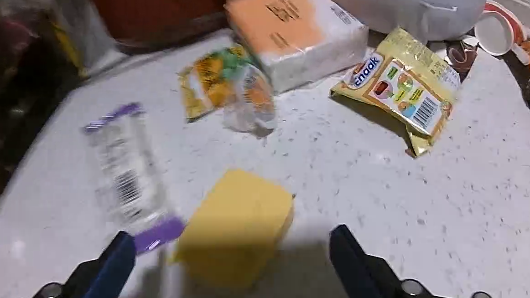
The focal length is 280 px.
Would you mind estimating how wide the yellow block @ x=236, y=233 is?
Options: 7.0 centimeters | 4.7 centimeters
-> 4.7 centimeters
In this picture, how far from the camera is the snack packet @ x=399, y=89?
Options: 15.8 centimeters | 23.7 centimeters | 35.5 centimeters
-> 15.8 centimeters
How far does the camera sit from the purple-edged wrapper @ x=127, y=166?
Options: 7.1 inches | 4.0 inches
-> 7.1 inches
